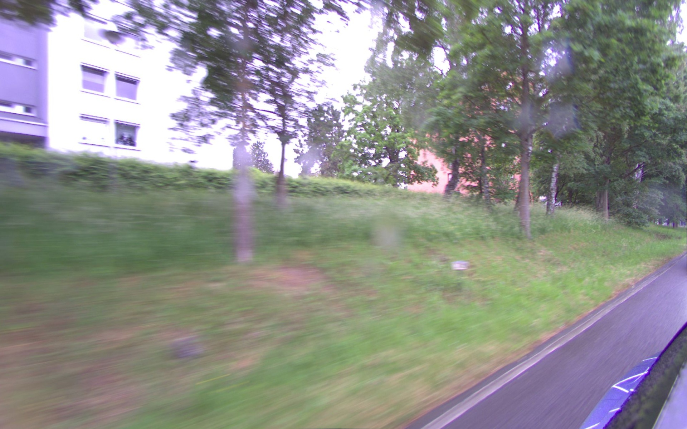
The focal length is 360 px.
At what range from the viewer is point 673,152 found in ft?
63.0

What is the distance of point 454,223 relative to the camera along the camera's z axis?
10.2 metres

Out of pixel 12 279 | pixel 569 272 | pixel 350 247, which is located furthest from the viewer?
pixel 569 272

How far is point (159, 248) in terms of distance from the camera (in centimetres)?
501

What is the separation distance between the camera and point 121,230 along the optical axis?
498 centimetres

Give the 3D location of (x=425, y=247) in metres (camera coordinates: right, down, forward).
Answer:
(2.06, 0.85, 8.38)

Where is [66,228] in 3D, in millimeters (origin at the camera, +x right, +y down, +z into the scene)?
(-3656, 231, 4767)

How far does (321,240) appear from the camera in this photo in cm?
702

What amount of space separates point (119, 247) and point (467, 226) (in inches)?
332

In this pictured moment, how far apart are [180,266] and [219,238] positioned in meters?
0.88

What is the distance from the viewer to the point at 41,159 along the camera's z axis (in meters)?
12.2

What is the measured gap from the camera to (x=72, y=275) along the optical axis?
4179mm

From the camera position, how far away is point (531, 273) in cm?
882

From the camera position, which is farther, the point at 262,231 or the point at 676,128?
the point at 676,128

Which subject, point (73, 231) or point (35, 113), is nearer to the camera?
point (73, 231)

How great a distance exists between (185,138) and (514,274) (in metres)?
8.66

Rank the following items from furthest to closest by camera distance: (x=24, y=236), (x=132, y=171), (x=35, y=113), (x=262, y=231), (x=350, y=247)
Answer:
(x=35, y=113), (x=132, y=171), (x=350, y=247), (x=262, y=231), (x=24, y=236)

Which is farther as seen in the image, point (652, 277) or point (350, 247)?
point (652, 277)

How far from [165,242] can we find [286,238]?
196 centimetres

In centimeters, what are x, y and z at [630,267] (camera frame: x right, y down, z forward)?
(777, 146, 946)

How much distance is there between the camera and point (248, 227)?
211 inches

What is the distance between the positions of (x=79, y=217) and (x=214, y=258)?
1873 mm

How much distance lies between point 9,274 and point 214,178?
12.5m
